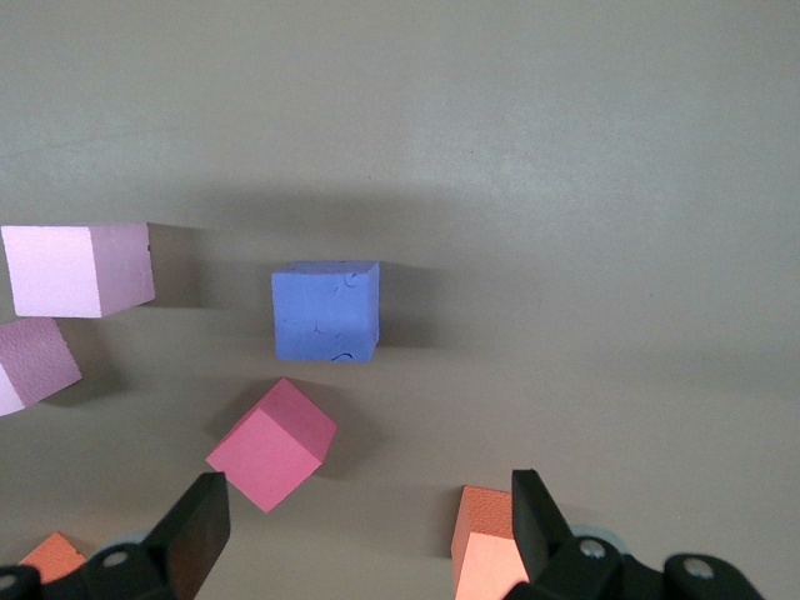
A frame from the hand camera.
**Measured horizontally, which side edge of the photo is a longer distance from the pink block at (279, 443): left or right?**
right

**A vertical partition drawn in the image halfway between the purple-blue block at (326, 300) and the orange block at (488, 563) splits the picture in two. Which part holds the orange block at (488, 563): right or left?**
right

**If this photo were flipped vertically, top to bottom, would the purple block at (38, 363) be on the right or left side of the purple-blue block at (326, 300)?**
left

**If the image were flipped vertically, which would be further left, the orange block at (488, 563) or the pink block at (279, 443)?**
the pink block

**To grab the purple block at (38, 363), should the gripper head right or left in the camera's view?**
left

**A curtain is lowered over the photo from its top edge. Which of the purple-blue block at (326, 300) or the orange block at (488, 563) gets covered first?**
the purple-blue block

